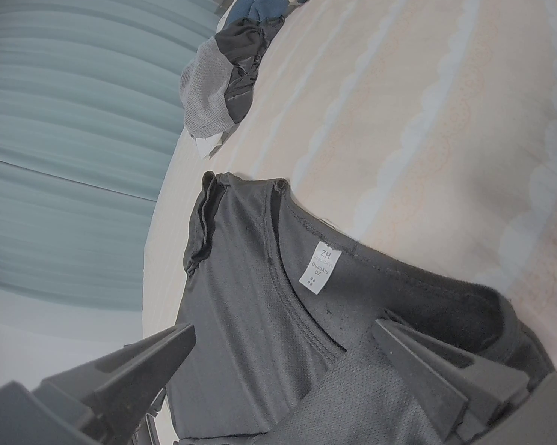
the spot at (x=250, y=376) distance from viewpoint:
15.5 cm
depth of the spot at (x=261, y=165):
22.6 cm
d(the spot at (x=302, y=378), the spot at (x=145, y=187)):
170.7 cm
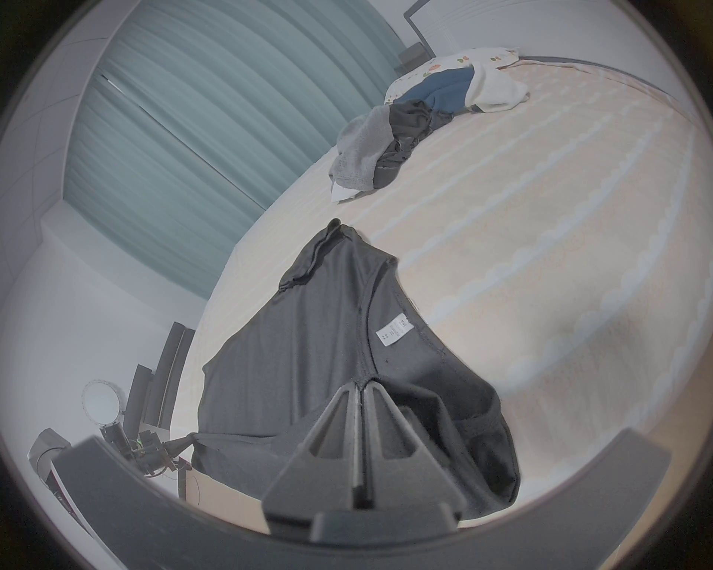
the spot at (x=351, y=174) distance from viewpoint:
33.1 cm
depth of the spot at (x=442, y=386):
12.8 cm
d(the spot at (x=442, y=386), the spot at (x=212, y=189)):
193.6 cm
